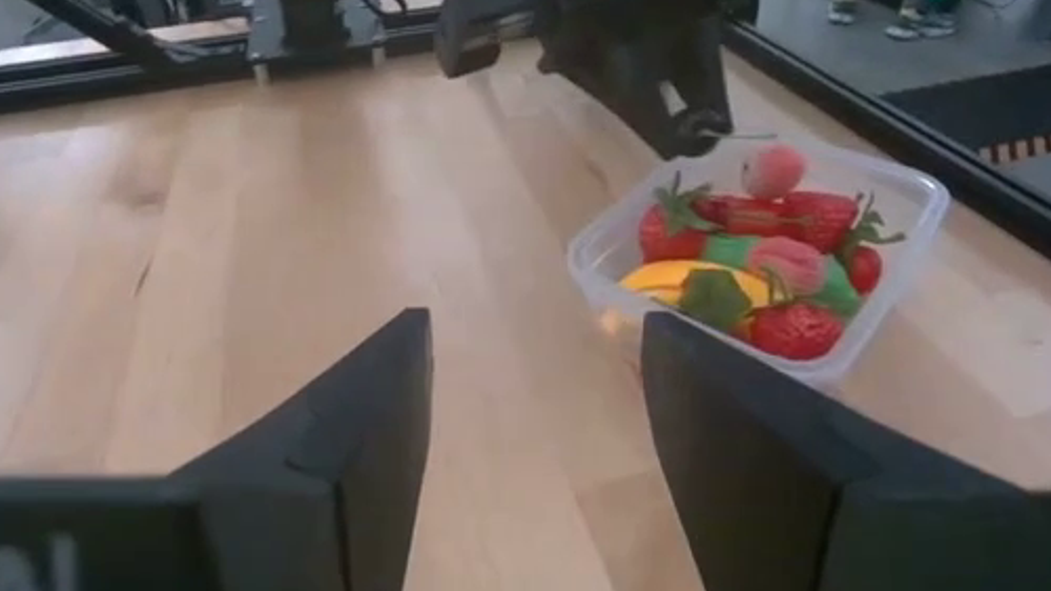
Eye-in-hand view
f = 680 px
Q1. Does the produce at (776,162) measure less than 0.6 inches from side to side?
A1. Nope.

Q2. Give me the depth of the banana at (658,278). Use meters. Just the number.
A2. 0.307

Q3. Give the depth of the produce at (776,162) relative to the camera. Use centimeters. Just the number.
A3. 35.4

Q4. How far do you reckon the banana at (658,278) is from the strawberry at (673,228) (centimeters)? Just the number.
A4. 3.3

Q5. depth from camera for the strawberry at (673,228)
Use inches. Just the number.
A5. 12.9

